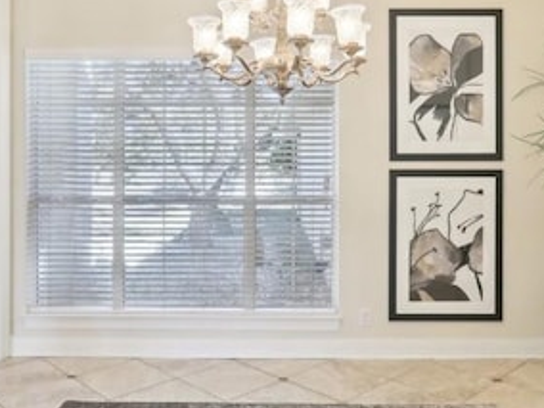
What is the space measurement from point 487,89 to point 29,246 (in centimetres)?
333

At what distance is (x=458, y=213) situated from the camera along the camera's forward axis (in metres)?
3.73

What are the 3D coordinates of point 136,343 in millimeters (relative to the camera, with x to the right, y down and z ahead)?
(-924, 946, 3881)

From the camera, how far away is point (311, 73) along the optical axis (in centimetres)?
229

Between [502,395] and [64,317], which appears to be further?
[64,317]

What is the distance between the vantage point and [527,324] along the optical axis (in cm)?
381

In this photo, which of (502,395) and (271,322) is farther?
(271,322)

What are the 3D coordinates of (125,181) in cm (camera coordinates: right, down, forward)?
(-101, -17, 381)

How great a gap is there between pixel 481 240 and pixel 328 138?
1.25 m

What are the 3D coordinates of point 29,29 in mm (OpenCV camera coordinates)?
(-1673, -1213, 3732)

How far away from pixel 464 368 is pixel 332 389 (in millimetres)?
934

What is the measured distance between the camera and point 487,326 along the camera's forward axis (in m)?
3.82

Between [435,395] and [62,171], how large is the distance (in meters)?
2.81

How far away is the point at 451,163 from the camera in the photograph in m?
3.70

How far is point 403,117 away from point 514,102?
0.76 metres

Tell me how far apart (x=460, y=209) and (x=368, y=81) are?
42.3 inches

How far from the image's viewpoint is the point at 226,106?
373 cm

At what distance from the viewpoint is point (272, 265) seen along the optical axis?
3.84 metres

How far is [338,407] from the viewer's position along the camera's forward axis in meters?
3.11

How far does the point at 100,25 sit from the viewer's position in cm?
370
